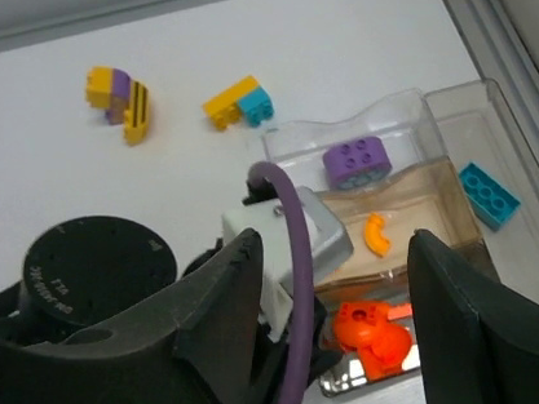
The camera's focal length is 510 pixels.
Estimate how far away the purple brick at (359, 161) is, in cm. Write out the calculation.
Physical size ≈ 6.0 cm
Edges: (327, 173), (386, 153)
Apparent size = √((386 − 327)² + (173 − 153)²) = 62 px
Distance = focal length × physical size ÷ apparent size = 510 × 6.0 ÷ 62 = 49.4 cm
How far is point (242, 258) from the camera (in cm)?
11.6
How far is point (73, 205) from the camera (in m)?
0.52
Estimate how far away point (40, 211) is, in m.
0.52
